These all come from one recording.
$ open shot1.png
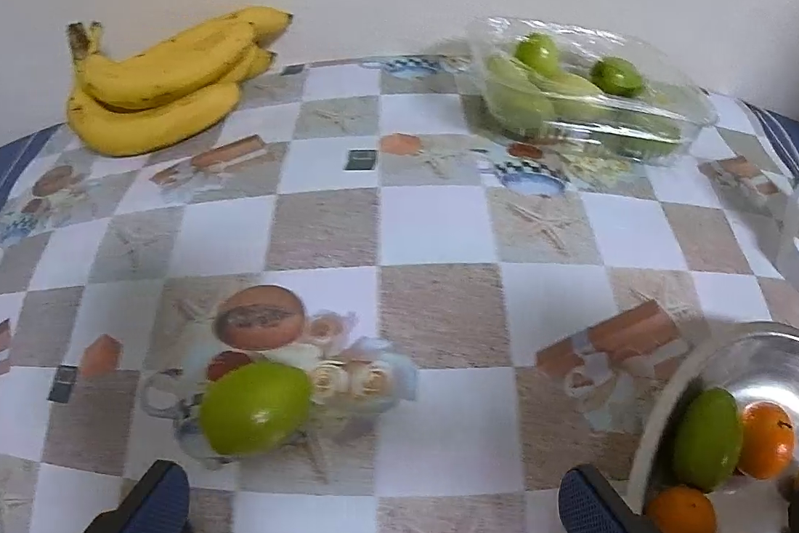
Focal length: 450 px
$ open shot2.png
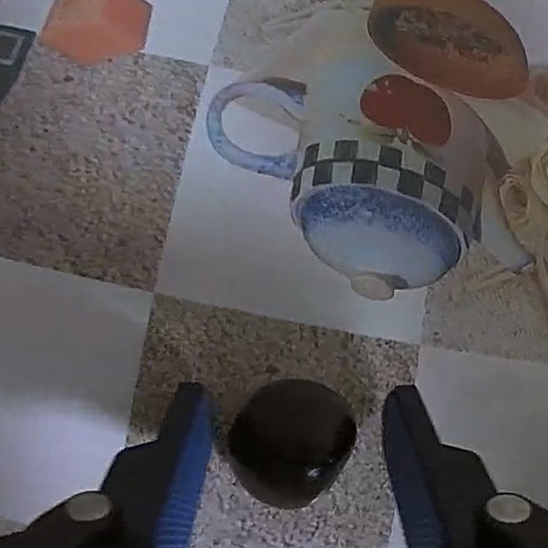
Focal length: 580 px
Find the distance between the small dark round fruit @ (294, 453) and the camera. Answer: ~10.7 centimetres
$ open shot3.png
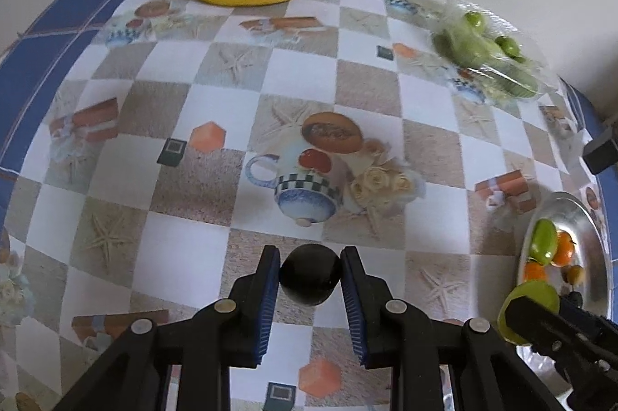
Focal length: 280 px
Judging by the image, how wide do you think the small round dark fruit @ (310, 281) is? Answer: ~2.4 centimetres
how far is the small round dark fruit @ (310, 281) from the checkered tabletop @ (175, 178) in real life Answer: ~14.2 centimetres
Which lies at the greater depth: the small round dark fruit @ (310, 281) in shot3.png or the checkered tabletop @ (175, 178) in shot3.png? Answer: The checkered tabletop
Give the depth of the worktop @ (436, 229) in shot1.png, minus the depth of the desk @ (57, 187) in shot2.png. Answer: 11.8 centimetres
